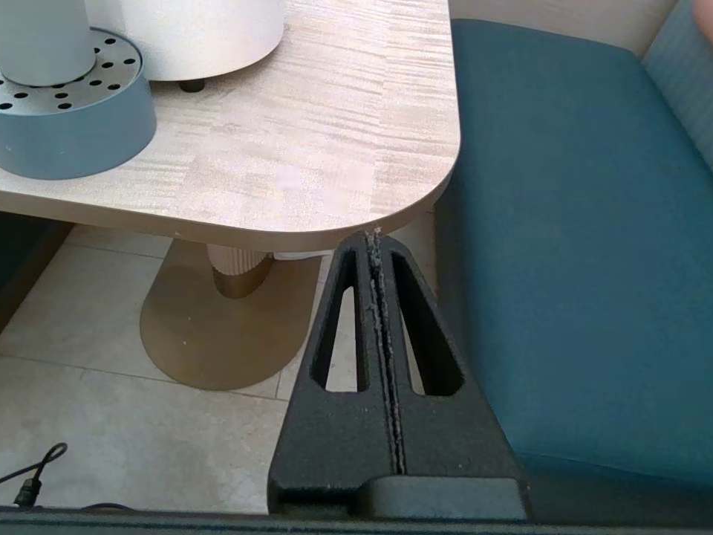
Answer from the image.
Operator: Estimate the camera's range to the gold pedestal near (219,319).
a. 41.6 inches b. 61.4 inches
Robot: a
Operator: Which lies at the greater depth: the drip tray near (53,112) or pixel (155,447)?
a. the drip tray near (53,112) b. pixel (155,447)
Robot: b
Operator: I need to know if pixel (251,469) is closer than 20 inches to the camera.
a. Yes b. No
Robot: b
